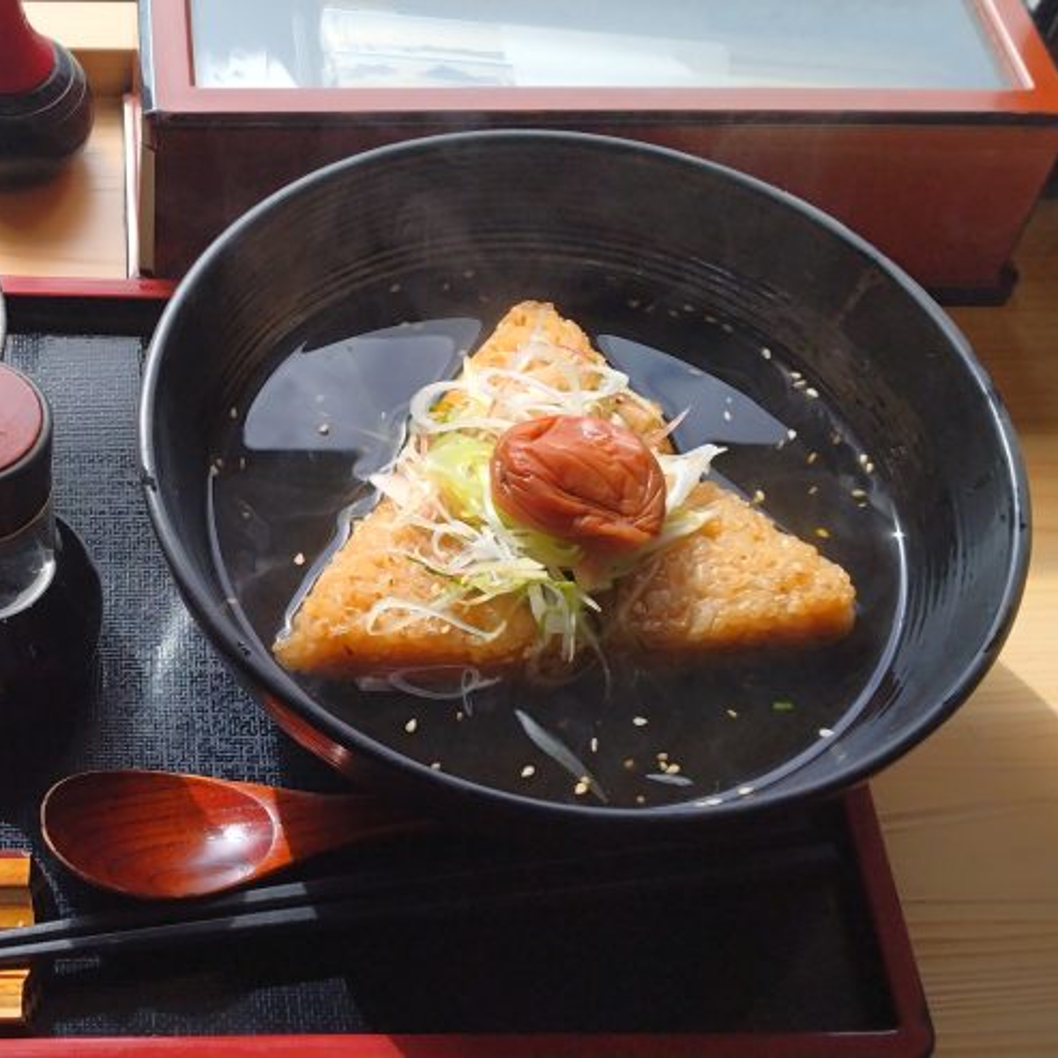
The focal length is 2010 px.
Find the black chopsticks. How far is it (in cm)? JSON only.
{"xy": [357, 904], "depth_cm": 42.3}
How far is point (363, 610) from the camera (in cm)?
44.1
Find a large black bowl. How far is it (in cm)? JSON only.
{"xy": [640, 297], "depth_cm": 50.4}
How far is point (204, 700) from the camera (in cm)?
46.5
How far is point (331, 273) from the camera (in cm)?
48.7
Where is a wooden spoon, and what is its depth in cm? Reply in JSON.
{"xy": [196, 831], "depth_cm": 43.5}
